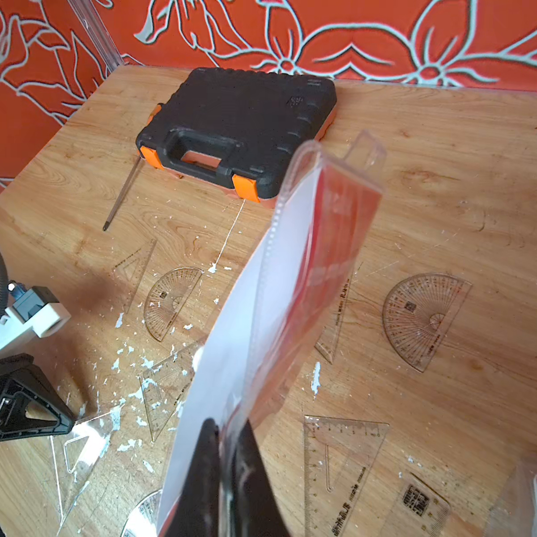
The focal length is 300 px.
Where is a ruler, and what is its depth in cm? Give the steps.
Position in the image: (425, 300)
Edges: (396, 351), (439, 273)
Size in the image = √((439 − 396)² + (351 − 273)²) = 89 px
True size ≈ 8.9 cm
Depth = focal length × true size ÷ size in the image = 300 × 8.9 ÷ 89 = 30.0 cm
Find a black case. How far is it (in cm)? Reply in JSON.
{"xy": [237, 116], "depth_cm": 43.5}
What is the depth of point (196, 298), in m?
0.38
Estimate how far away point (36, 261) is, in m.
0.51
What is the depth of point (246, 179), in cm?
38.3
